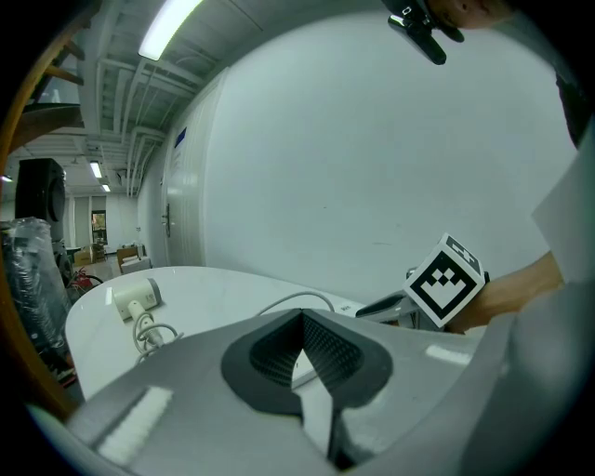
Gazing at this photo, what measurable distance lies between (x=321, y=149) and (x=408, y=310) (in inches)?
16.80

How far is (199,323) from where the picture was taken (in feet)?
0.756

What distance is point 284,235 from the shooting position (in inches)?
18.01

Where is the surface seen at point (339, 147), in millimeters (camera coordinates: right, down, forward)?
(113, -255, 344)

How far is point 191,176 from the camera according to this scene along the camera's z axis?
2.513 feet

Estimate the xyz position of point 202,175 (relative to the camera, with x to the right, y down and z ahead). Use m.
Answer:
(-0.556, -0.365, 0.673)

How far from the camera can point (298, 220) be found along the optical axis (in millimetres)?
427

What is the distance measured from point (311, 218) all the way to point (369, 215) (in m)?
0.159

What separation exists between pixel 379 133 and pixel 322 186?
217 millimetres

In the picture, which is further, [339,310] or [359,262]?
[359,262]

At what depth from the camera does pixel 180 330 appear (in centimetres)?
19.9

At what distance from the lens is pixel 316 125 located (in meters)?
0.363

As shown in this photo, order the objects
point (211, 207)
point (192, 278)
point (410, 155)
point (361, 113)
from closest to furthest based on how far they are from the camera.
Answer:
1. point (410, 155)
2. point (361, 113)
3. point (192, 278)
4. point (211, 207)

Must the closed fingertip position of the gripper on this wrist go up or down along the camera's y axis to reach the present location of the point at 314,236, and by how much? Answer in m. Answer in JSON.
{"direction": "up", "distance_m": 0.060}

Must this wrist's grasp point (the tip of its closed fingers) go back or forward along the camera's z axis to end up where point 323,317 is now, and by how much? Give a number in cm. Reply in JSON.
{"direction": "back", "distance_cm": 2.2}

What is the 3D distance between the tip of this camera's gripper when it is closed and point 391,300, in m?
0.186

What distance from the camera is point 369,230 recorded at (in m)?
0.337

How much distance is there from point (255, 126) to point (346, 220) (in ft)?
1.714

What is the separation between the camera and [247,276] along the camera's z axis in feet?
1.616

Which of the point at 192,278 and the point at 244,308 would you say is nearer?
the point at 244,308

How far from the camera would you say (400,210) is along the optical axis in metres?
0.297

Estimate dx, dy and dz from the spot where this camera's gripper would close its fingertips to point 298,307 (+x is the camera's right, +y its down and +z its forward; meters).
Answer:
(-0.009, 0.115, 0.215)

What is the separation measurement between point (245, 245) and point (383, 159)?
1.795ft

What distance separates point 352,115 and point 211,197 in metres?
0.702

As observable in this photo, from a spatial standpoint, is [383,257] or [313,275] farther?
[313,275]

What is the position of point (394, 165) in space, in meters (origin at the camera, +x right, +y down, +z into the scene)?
(0.238, -0.182, 0.288)

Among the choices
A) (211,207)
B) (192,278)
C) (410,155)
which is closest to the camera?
(410,155)
